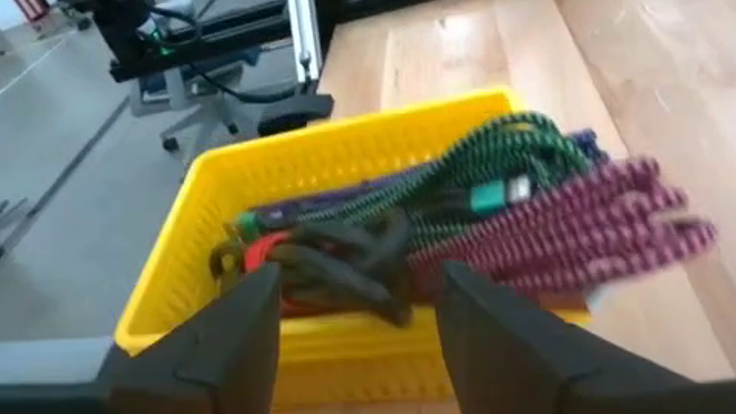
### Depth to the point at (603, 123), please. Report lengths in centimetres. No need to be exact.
29

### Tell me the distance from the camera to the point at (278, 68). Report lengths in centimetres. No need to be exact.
215

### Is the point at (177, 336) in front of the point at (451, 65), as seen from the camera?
Yes.

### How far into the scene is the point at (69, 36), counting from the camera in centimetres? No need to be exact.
441

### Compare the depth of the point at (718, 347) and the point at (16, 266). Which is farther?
point at (16, 266)

